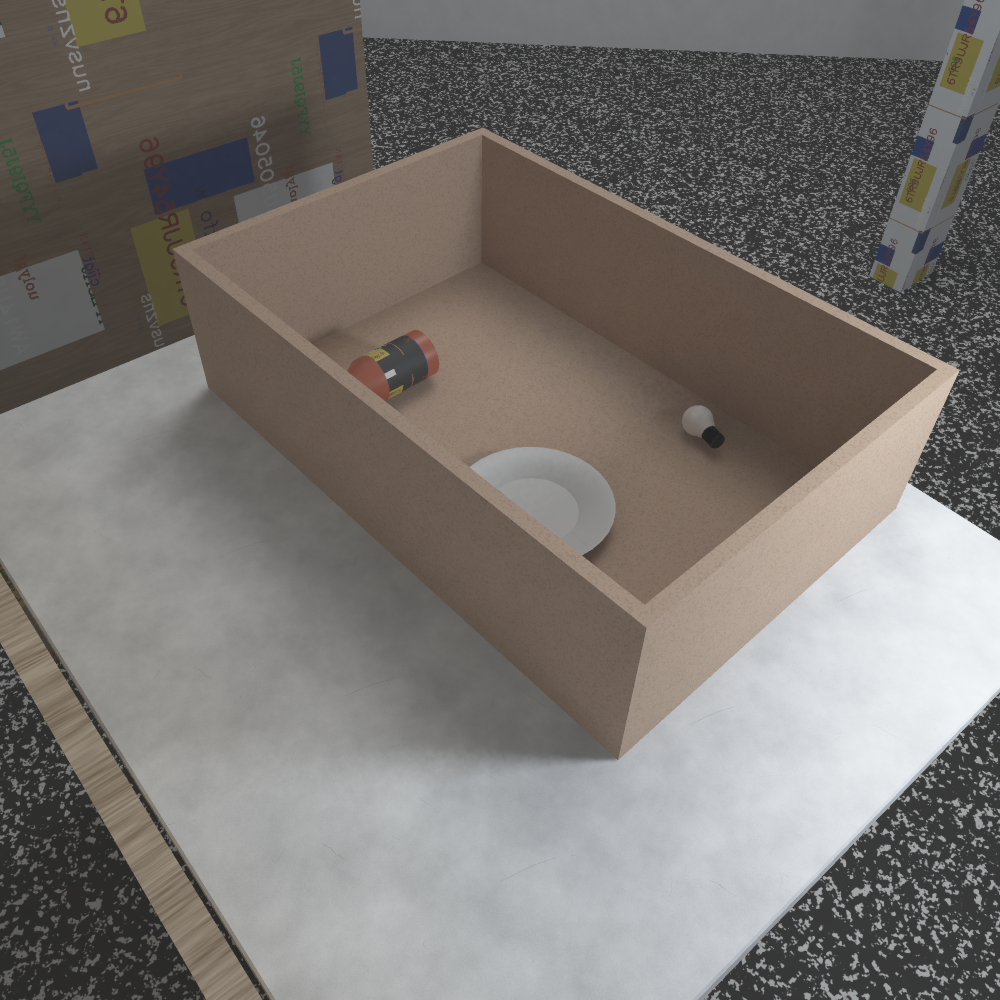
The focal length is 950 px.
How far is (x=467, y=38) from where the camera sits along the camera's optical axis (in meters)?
3.612

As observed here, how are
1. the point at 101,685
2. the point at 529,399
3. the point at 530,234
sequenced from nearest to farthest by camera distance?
the point at 101,685 < the point at 529,399 < the point at 530,234

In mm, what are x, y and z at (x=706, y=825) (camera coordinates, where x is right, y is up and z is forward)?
(151, -238, 697)

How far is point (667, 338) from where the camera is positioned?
3.366ft

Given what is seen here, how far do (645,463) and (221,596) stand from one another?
0.427m

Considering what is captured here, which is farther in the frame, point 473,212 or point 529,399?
point 473,212

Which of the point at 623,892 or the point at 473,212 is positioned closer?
the point at 623,892

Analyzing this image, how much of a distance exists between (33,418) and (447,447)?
435 mm

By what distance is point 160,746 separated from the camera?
0.733 metres

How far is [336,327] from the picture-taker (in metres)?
1.097

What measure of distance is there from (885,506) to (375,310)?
60.5cm

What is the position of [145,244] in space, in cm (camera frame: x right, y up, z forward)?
(-48.9, 35.3, 131.4)

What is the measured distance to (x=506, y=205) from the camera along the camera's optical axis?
111.9 centimetres

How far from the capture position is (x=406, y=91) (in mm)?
3299

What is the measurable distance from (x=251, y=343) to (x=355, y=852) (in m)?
0.460

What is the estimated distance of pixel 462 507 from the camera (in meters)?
0.720

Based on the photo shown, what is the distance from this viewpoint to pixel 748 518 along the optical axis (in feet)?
2.978
